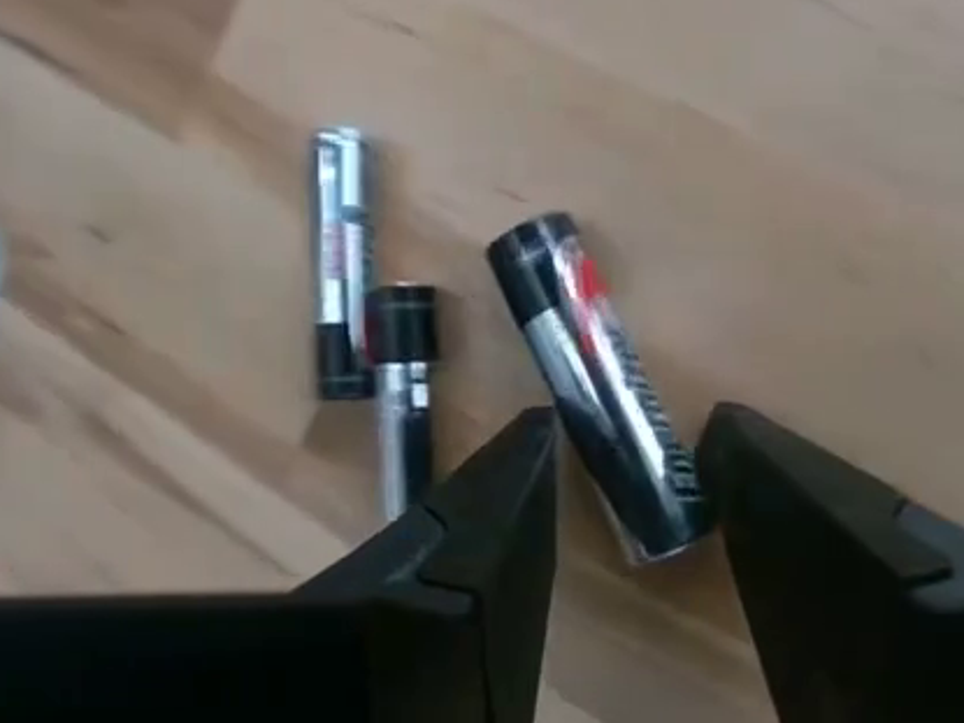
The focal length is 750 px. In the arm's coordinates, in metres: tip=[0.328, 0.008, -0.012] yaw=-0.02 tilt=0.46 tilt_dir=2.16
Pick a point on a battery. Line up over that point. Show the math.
Battery: pixel (600, 387)
Spot straight below the gripper: (651, 436)
Offset right in the picture ~ -0.006 m
Offset up in the picture ~ 0.008 m
Picture right, in the arm's axes = (cos(yaw), sin(yaw)) = (cos(-0.02), sin(-0.02)) = (1.000, -0.020)
Picture up, in the arm's axes = (-sin(yaw), cos(yaw)) = (0.020, 1.000)
Move = offset right * picture right + offset up * picture up = -0.006 * (1.000, -0.020) + 0.008 * (0.020, 1.000) = (-0.006, 0.008) m
New position = tip + move = (0.328, 0.008) + (-0.006, 0.008) = (0.322, 0.016) m
Distance to move = sqrt((-0.006)**2 + 0.008**2) = 0.010 m
Lined up before the move (within 0.02 m)? 0.010 < 0.02, so yes
